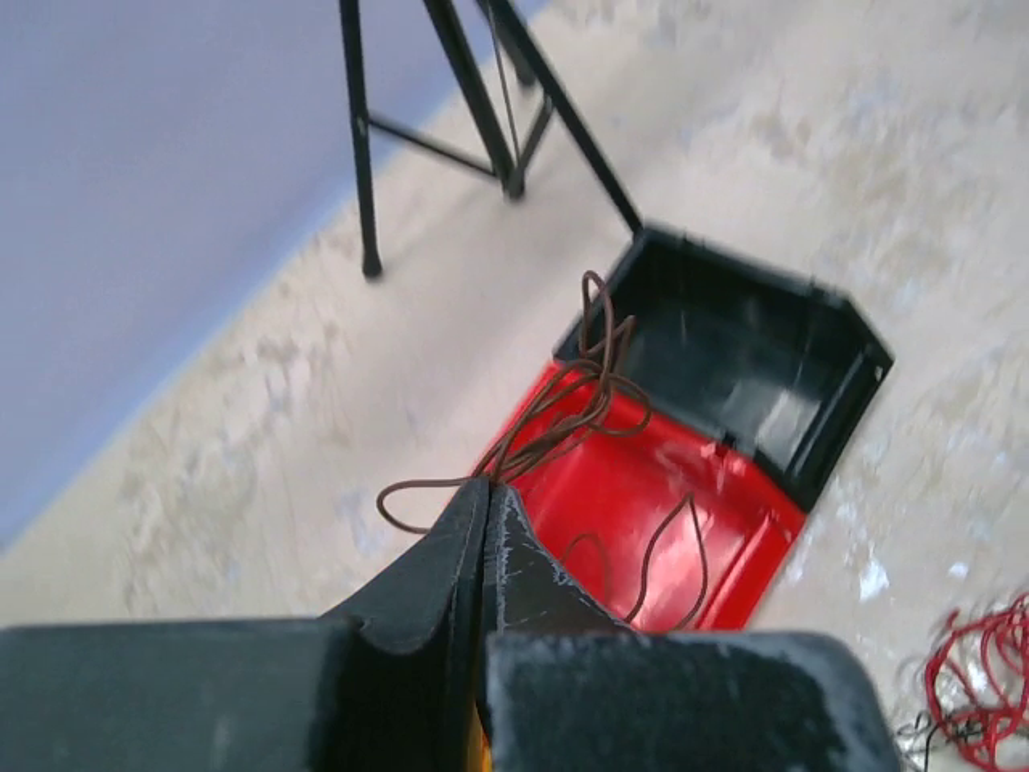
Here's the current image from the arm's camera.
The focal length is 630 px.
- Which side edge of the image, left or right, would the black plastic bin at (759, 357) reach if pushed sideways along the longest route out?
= left
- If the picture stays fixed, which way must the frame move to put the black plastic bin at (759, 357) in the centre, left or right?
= right
